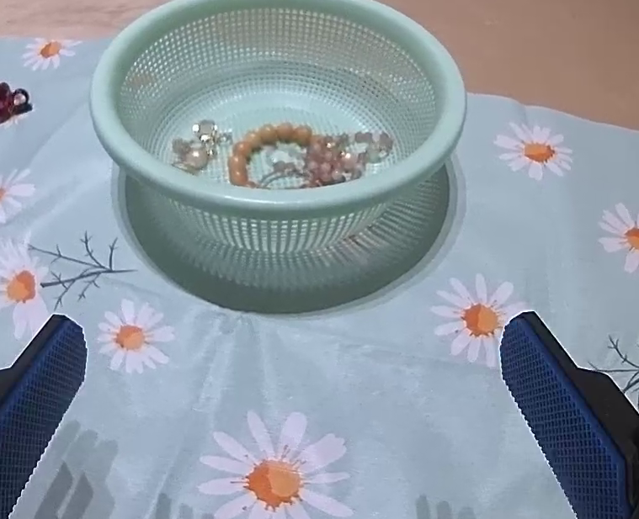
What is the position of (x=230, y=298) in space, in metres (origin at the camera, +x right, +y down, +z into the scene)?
(-0.046, 0.021, 0.265)

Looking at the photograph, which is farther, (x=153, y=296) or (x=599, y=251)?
(x=599, y=251)

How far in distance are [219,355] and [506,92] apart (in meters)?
0.303

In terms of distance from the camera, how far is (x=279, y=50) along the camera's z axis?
35.3cm

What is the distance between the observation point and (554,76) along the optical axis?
40.7cm

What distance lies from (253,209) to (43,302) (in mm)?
139

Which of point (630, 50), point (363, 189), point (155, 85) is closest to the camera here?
point (363, 189)

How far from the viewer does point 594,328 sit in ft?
0.835

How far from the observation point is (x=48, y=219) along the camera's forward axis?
28.3 cm

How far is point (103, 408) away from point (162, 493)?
0.168 feet

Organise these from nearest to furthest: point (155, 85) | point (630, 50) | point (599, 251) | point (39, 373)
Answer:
point (39, 373) → point (599, 251) → point (155, 85) → point (630, 50)

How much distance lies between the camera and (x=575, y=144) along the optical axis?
34.1 centimetres

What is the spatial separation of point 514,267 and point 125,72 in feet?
0.820

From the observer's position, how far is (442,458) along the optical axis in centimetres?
21.9

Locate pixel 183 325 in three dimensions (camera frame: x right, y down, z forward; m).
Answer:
(-0.068, 0.034, 0.255)

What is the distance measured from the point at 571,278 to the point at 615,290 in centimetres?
2.9

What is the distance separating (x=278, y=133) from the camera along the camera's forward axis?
0.332 metres

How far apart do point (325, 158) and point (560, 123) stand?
0.189 m

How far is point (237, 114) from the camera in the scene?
34.9cm

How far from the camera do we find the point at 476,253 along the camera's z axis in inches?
11.32

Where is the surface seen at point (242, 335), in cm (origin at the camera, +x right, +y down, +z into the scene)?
(-3.7, 3.8, 25.4)

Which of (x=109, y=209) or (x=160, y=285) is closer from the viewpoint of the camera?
(x=160, y=285)

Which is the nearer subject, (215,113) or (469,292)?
(469,292)
